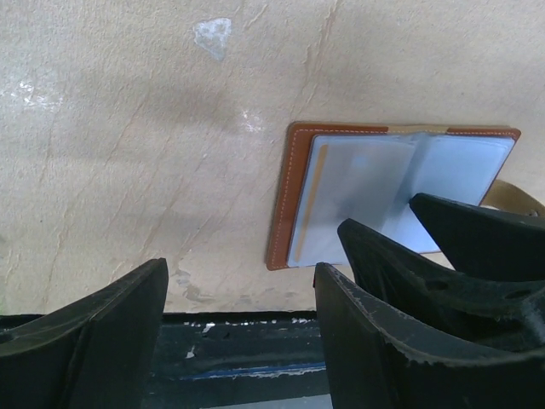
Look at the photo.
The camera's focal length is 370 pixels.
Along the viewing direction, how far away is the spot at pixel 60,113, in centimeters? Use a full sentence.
Relative to the camera, the spot at pixel 60,113 sits at a depth of 15.7 centimeters.
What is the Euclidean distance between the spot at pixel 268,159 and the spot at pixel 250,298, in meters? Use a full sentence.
A straight line from the spot at pixel 268,159 to the spot at pixel 250,298 would be 0.114 meters long.
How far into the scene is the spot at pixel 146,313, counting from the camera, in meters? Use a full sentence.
From where the picture was taken, the spot at pixel 146,313 is about 0.119 meters away.
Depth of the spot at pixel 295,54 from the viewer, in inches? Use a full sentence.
The range from the camera to the spot at pixel 295,54 is 6.8 inches.
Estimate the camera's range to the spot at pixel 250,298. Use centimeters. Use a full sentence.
The distance from the camera to the spot at pixel 250,298 is 26.6 centimeters.
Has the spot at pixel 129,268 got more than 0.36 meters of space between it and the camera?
nope
